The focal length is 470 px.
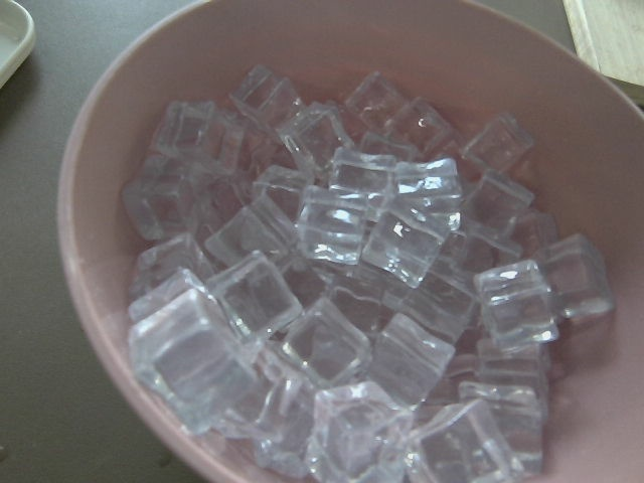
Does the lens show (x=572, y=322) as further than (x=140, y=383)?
Yes

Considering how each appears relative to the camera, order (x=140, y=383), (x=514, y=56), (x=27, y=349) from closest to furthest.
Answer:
(x=140, y=383), (x=27, y=349), (x=514, y=56)

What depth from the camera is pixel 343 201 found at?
201 millimetres

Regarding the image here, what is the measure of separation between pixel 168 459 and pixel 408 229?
0.432 ft

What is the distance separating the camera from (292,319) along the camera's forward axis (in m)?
0.169

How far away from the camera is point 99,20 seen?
29.2 cm

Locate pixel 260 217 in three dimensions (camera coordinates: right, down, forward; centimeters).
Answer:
(-2.5, -1.1, 18.9)

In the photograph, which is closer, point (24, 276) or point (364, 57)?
point (24, 276)

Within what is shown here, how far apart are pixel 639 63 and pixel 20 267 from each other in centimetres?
41.5

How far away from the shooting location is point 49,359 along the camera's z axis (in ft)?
0.622

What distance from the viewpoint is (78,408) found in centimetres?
18.2

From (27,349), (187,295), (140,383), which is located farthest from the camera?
(27,349)

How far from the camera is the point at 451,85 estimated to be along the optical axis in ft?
0.763

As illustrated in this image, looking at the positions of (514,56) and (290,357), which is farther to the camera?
(514,56)

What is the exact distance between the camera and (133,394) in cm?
10.7

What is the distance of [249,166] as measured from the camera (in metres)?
0.206

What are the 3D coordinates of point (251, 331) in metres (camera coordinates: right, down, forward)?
(-0.024, 0.029, 0.157)

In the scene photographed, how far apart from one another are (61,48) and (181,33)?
0.146 m

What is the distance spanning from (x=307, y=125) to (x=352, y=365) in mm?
112

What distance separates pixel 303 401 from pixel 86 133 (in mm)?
103

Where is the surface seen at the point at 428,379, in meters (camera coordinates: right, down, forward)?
(0.039, 0.050, 0.173)

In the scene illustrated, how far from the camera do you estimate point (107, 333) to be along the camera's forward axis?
4.53 inches
